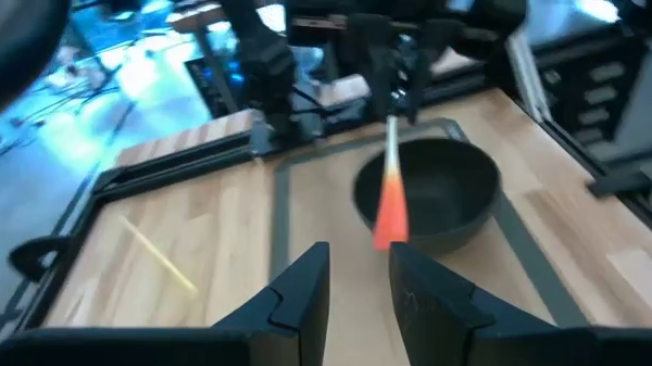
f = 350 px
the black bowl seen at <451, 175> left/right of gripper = right
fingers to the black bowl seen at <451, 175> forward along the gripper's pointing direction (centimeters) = 30.5
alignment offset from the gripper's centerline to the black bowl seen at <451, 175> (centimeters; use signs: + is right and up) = 13.3, -6.0
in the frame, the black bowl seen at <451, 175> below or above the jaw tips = above
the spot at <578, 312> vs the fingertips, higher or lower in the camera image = lower
